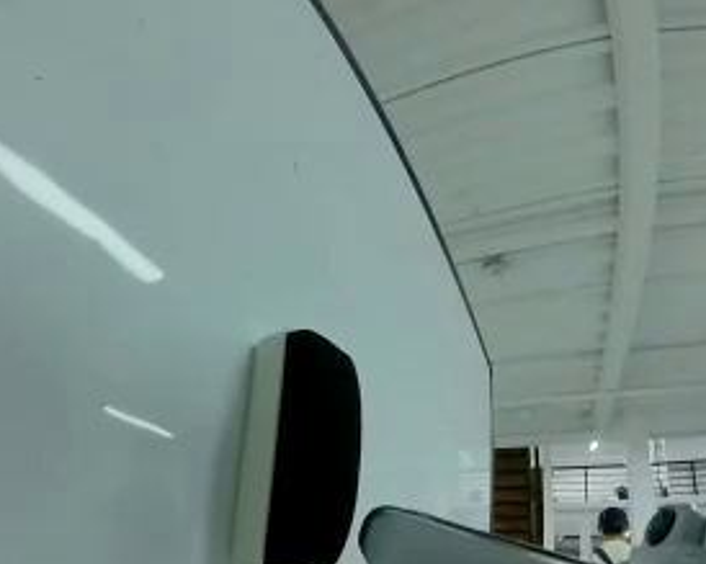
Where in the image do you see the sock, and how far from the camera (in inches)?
I can't find the sock in this picture.
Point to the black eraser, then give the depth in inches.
x=300, y=444, 6.0 in
